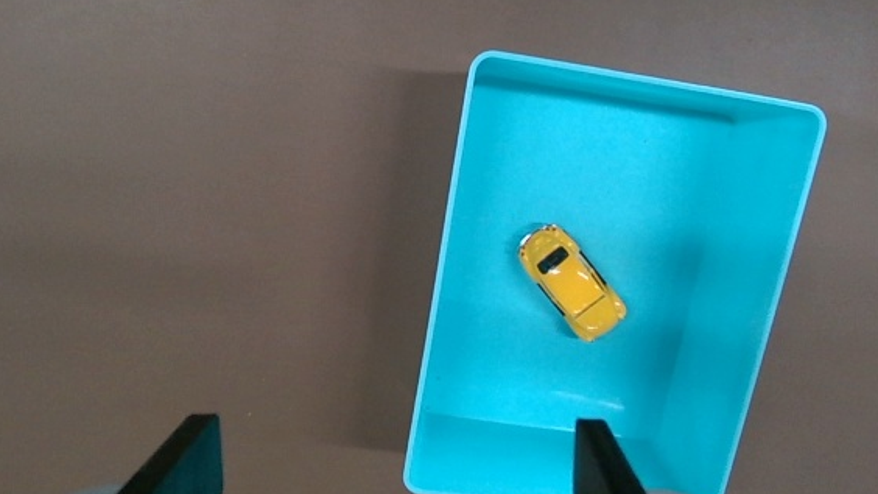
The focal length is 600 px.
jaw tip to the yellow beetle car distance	32.5 centimetres.
